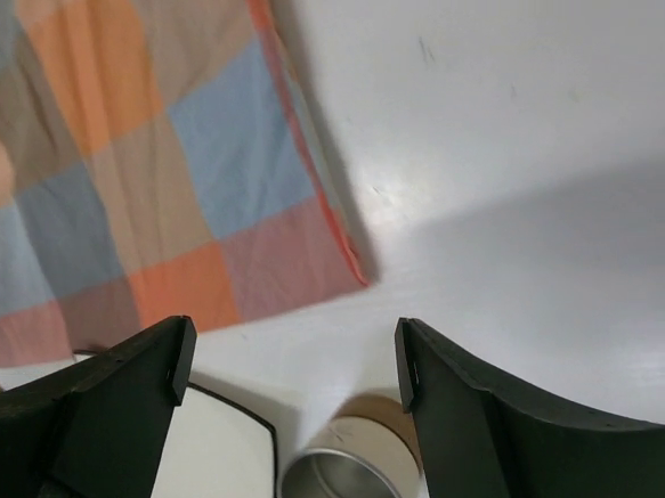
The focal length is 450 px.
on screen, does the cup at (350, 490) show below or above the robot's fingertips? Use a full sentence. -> The cup at (350, 490) appears below the robot's fingertips in the frame.
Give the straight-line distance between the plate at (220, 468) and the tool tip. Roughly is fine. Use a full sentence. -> From the fingertips, the distance to the plate at (220, 468) comes to 30 cm.
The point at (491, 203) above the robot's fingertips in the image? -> Yes.
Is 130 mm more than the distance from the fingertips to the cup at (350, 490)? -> no
